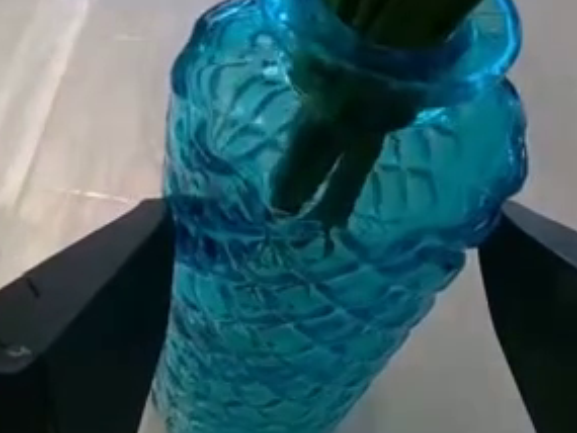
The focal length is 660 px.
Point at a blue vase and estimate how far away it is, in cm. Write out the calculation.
Location: (304, 294)
Opposite edges: (167, 195), (499, 211)
Span in pixels = √((499 − 167)² + (211 − 195)²) = 332 px
Actual span ≈ 5.0 cm
Depth = focal length × actual span ÷ span in pixels = 660 × 5.0 ÷ 332 = 9.9 cm
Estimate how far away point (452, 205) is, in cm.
8.7
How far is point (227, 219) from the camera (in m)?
0.095
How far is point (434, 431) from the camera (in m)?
0.187
